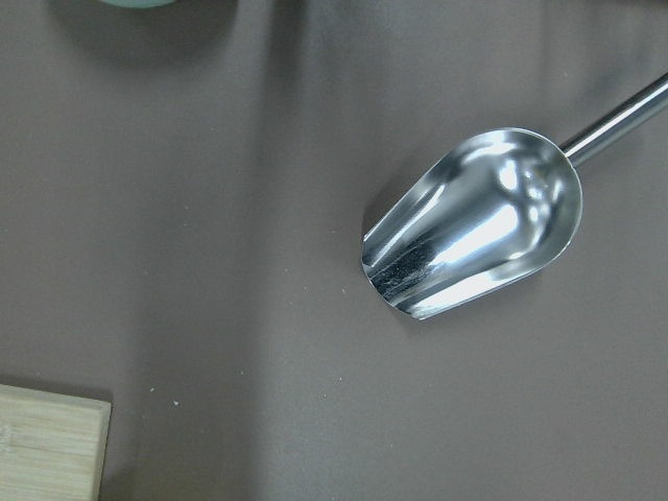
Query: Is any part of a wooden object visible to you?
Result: Yes, at the lower left.
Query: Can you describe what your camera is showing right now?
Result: A shiny metal scoop lies on a plain grey-brown surface, with the corner of a light wooden item at the lower left and the edge of a pale green object at the top left.
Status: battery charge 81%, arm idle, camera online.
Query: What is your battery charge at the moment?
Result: My battery charge is 81%.
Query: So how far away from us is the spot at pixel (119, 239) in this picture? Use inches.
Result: The camera depth at the spot at pixel (119, 239) is 13.4 inches.
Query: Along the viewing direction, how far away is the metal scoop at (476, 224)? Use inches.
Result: The depth of the metal scoop at (476, 224) is 12.9 inches.
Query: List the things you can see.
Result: Metal scoop, light wooden item, pale green object, grey-brown surface.
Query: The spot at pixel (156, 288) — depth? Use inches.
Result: The range from the camera to the spot at pixel (156, 288) is 13.5 inches.
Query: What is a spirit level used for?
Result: A spirit level is used to check whether a surface is perfectly horizontal or vertical.
